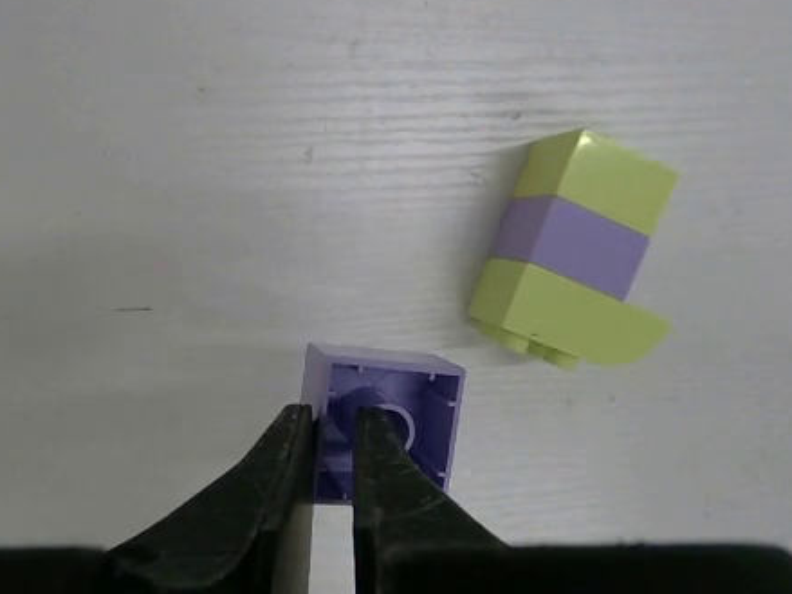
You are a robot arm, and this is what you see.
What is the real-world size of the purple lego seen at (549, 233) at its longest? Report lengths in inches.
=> It measures roughly 1.6 in.
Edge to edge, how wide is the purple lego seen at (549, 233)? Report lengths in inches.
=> I'd estimate 0.7 in.
